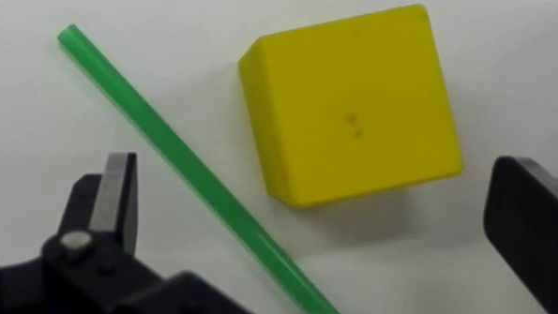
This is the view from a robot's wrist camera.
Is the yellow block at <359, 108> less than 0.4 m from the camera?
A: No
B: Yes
B
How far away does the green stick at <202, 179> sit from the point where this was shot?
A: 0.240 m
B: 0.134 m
A
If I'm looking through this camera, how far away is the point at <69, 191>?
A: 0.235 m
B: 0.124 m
A
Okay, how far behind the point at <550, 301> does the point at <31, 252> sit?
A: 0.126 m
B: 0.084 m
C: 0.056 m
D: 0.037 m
B
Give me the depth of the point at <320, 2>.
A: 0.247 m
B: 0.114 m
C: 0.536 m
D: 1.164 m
A
